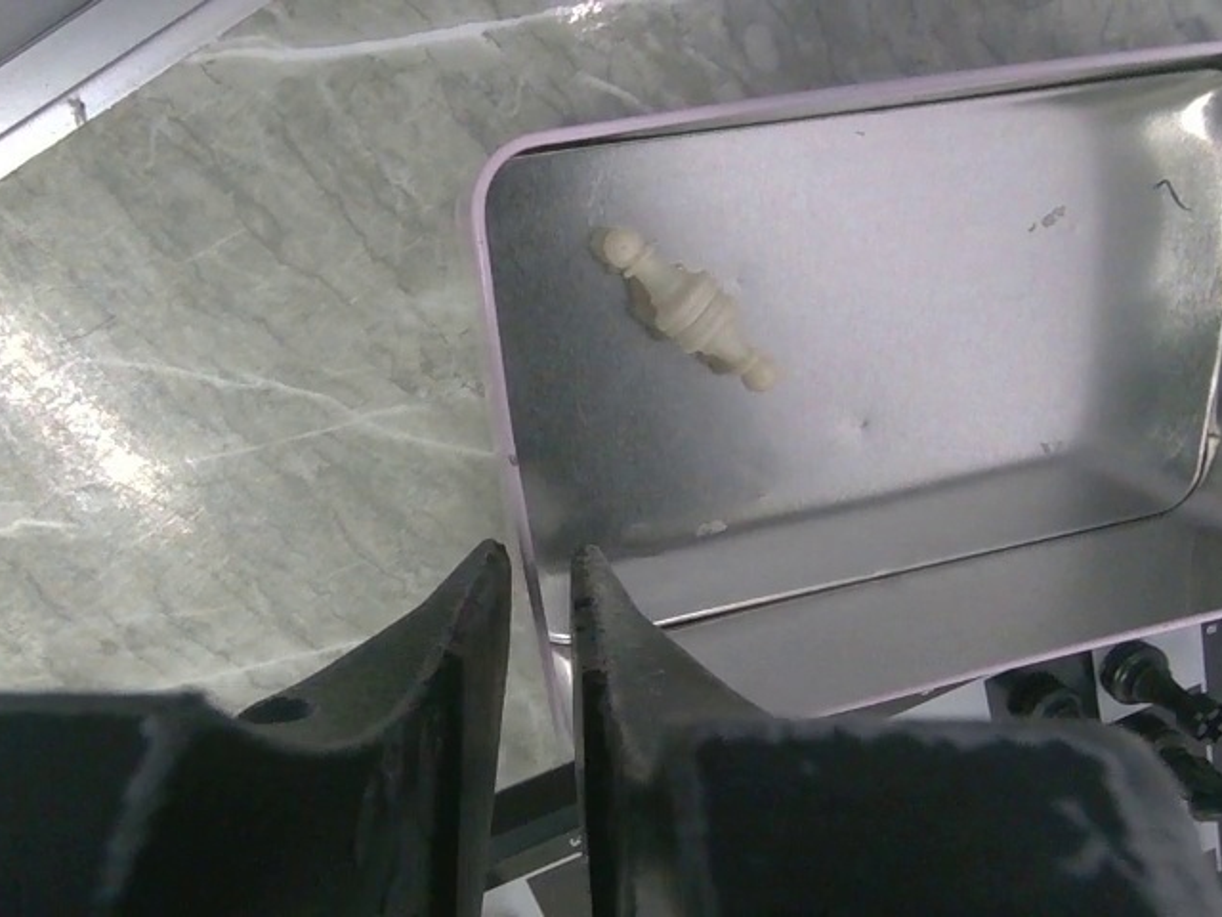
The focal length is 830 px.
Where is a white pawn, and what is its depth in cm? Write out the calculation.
Position in the image: (684, 306)
Edge pixels: (592, 246), (771, 360)
Apparent span = sqrt((771 - 592)**2 + (360 - 246)**2) = 212 px
Real span ~ 4.8 cm
Depth = focal length * real span / apparent span = 830 * 4.8 / 212 = 18.8 cm
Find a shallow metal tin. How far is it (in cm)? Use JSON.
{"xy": [1043, 256], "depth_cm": 19.5}
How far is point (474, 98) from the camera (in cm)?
16.6
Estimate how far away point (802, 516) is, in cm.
20.3
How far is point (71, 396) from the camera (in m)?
0.168
